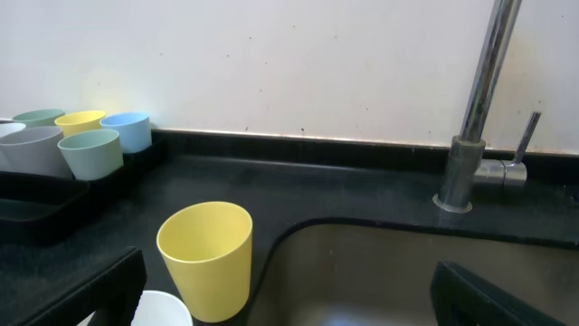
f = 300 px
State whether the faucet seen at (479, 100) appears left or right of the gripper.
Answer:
right
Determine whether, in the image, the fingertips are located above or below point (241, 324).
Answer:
above
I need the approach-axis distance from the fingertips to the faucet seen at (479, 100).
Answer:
roughly 25.7 centimeters
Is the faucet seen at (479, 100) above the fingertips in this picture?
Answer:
yes
